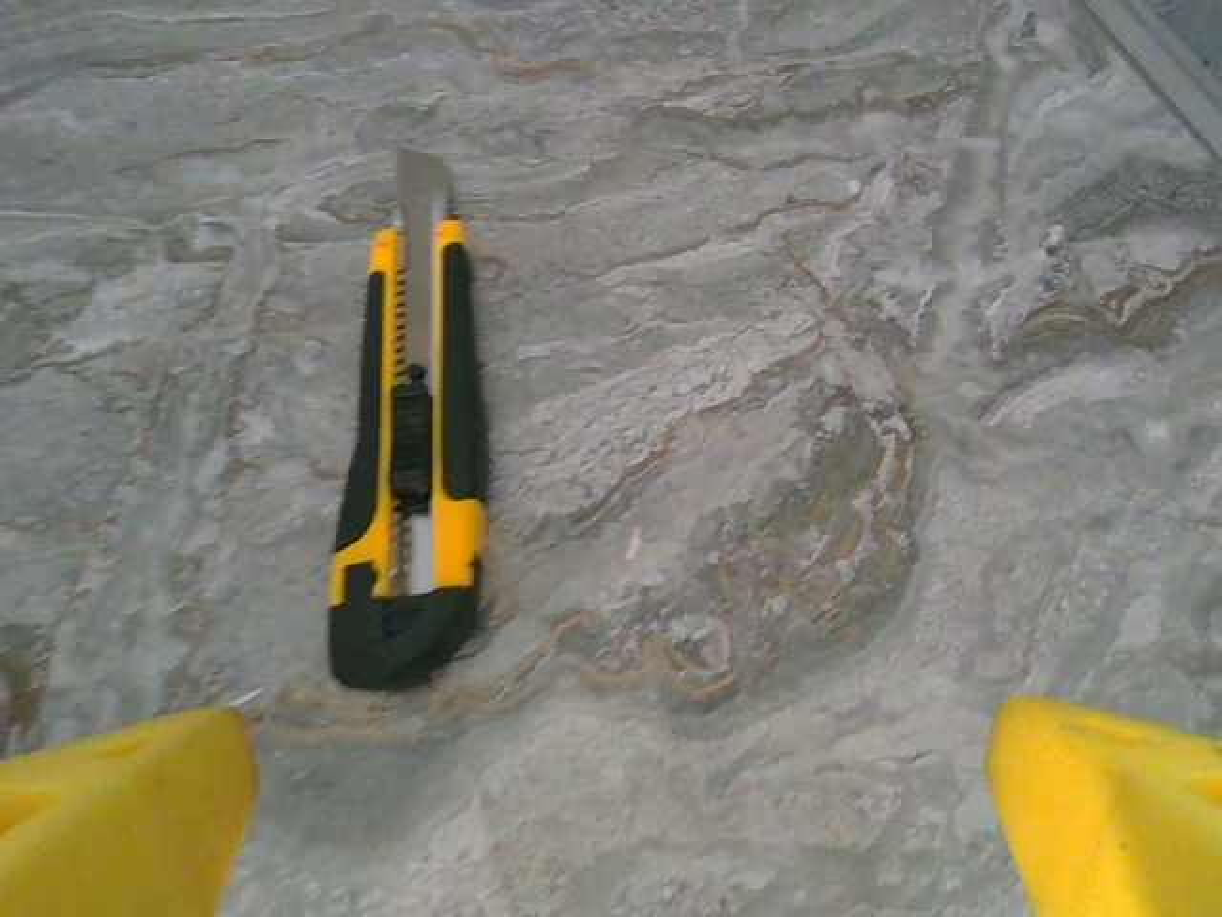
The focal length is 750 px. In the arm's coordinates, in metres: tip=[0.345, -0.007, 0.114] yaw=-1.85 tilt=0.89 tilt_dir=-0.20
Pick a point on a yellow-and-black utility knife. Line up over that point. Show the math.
Yellow-and-black utility knife: at (407, 476)
Going straight down, the gripper lands at: (662, 775)
Offset right in the image ≈ -0.063 m
Offset up in the image ≈ 0.074 m
Image right, in the arm's axes = (cos(yaw), sin(yaw)) = (cos(-1.85), sin(-1.85)) = (-0.276, -0.961)
Image up, in the arm's axes = (-sin(yaw), cos(yaw)) = (0.961, -0.276)
Move = offset right × image right + offset up × image up = -0.063 × (-0.276, -0.961) + 0.074 × (0.961, -0.276) = (0.089, 0.040) m
Target = tip + move = (0.345, -0.007) + (0.089, 0.040) = (0.434, 0.033) m
Length of the move = √(0.089² + 0.040²) = 0.098 m
Lined up before moving (within 0.02 m)? 0.098 ≥ 0.02, so no
